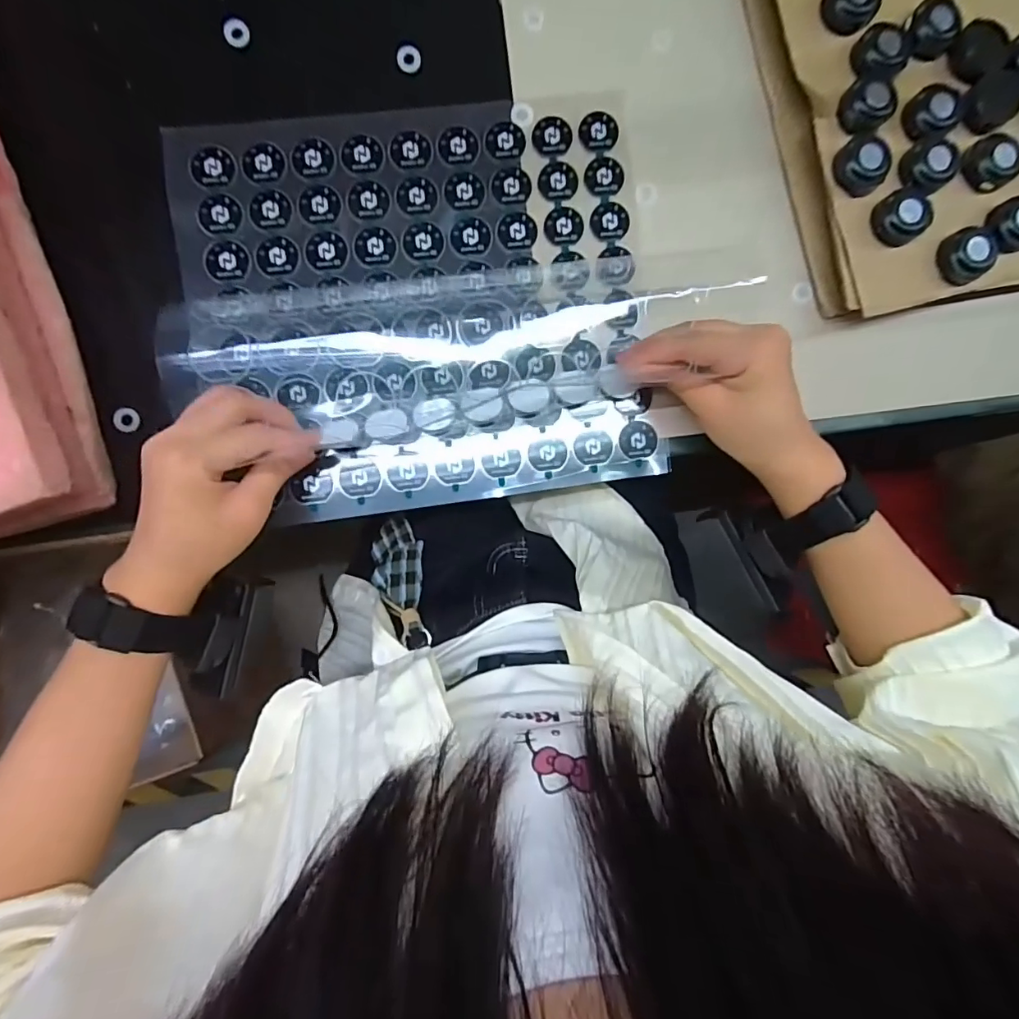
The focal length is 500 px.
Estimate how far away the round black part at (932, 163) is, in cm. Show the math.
Edge pixels: (897, 166), (959, 166)
True span: about 3.6 cm
Span in pixels = 959 - 897 = 62 px
Depth = focal length * true span / span in pixels = 500 * 3.6 / 62 = 29.0 cm
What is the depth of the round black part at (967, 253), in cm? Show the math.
Edge pixels: (938, 271), (995, 241)
True span: about 3.8 cm
Span in pixels = sqrt((995 - 938)^2 + (271 - 241)^2) = 64 px
Depth = focal length * true span / span in pixels = 500 * 3.8 / 64 = 29.7 cm
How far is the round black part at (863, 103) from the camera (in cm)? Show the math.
Edge pixels: (837, 106), (897, 106)
True span: about 3.5 cm
Span in pixels = 897 - 837 = 60 px
Depth = focal length * true span / span in pixels = 500 * 3.5 / 60 = 29.2 cm
